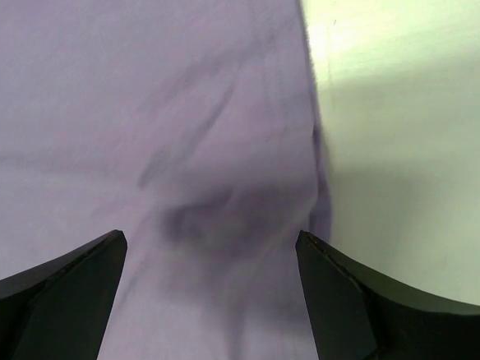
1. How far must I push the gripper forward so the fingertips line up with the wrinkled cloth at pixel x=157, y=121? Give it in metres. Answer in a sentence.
The approach-axis offset between the TCP and the wrinkled cloth is 0.059 m.
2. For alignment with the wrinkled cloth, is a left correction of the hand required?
yes
